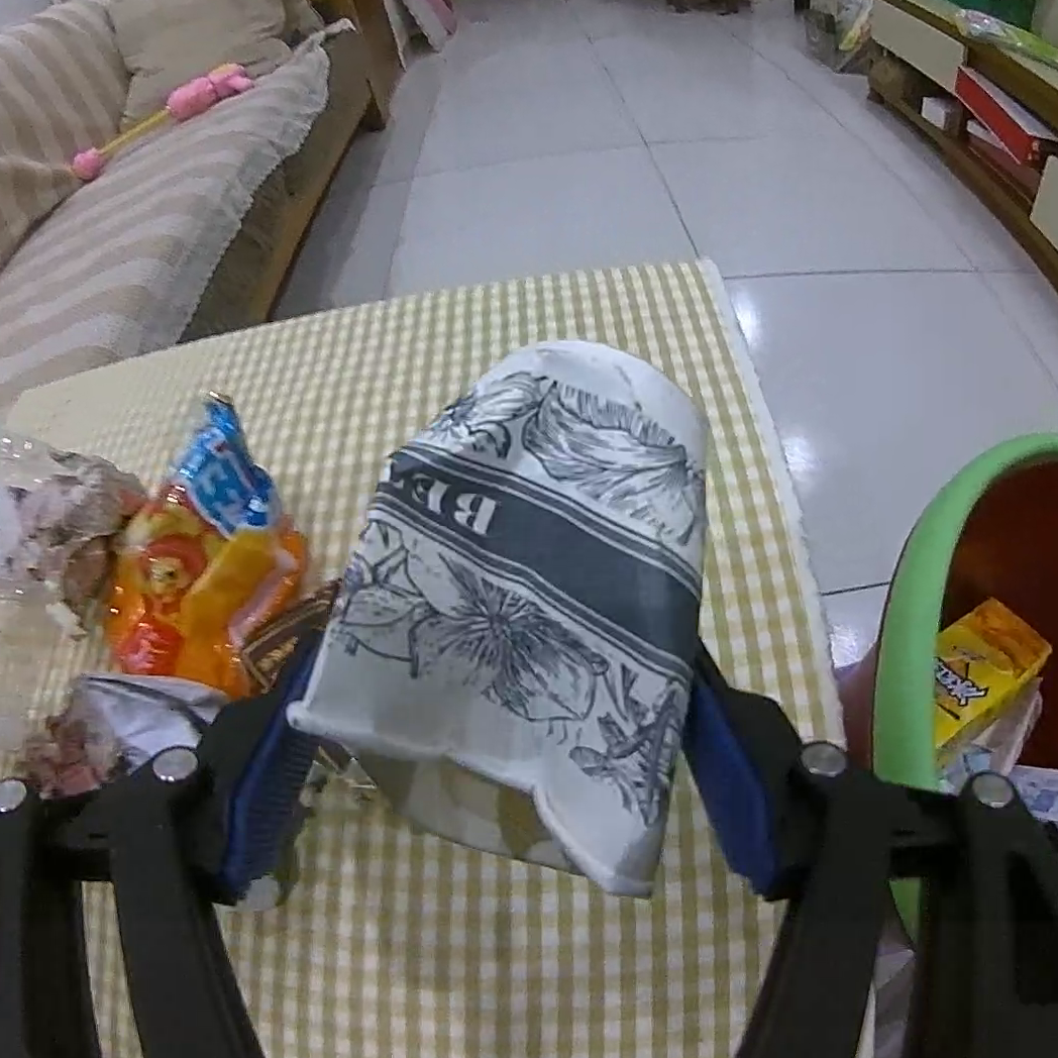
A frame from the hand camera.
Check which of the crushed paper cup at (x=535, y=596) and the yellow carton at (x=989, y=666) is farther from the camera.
I'd go with the yellow carton.
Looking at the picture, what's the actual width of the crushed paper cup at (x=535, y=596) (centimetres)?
Just about 5.3 cm.
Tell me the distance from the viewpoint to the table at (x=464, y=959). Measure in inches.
I'd estimate 6.1 in.
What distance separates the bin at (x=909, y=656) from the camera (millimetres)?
Maybe 152 mm.
